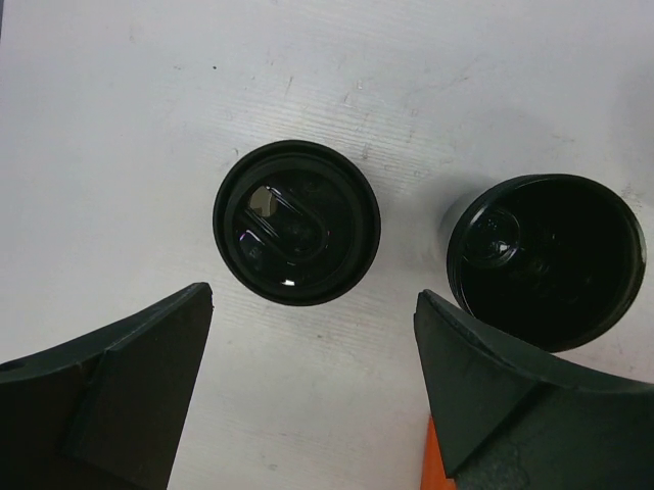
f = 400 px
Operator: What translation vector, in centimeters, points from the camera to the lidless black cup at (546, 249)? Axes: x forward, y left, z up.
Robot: 25.5, -14.1, 0.0
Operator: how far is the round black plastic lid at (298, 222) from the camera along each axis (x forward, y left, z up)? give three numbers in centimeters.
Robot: 20.3, 1.3, 1.4
